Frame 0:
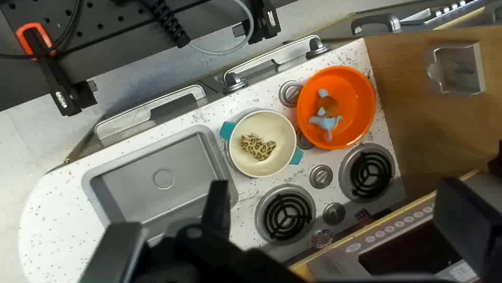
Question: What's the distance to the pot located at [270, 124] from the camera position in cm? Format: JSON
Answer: {"answer_cm": 73.1}

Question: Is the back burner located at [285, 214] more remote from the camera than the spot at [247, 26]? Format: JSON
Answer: {"answer": true}

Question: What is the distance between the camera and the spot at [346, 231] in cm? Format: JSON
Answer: {"answer_cm": 84.8}

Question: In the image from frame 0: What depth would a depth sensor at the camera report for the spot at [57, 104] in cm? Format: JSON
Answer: {"answer_cm": 44.6}

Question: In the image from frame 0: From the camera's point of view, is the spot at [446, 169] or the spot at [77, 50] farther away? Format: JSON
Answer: {"answer": "spot at [446, 169]"}

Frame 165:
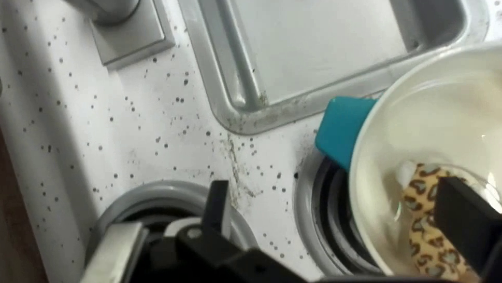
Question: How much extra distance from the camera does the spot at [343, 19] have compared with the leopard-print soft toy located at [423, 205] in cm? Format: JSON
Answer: {"answer_cm": 13.1}

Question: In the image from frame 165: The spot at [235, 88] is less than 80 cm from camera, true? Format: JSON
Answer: {"answer": true}

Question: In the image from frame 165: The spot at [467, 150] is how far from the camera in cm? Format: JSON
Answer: {"answer_cm": 20.9}

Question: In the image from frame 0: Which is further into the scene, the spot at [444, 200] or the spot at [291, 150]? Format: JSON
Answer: {"answer": "spot at [291, 150]"}

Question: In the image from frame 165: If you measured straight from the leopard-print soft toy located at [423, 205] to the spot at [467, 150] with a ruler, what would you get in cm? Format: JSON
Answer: {"answer_cm": 4.1}

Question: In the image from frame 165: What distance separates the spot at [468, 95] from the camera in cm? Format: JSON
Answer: {"answer_cm": 19.6}

